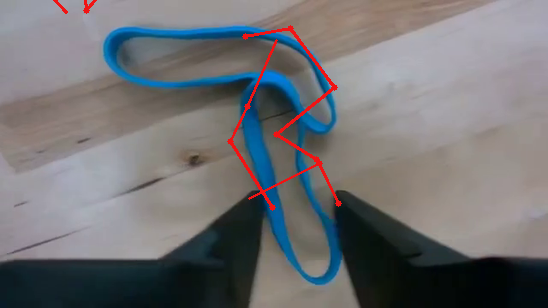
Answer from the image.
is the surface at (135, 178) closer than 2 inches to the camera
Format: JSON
{"estimate": false}
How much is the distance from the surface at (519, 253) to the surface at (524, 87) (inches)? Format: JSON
{"estimate_in": 2.8}
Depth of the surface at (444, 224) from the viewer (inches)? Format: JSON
{"estimate_in": 4.4}
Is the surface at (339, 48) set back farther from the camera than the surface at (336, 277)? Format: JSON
{"estimate": false}
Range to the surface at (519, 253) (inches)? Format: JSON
{"estimate_in": 4.6}
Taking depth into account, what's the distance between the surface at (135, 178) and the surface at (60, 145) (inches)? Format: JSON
{"estimate_in": 1.1}
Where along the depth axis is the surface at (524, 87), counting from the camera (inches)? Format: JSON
{"estimate_in": 3.8}
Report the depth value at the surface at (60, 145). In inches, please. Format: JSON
{"estimate_in": 3.8}
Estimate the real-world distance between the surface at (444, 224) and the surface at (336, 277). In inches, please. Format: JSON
{"estimate_in": 1.9}
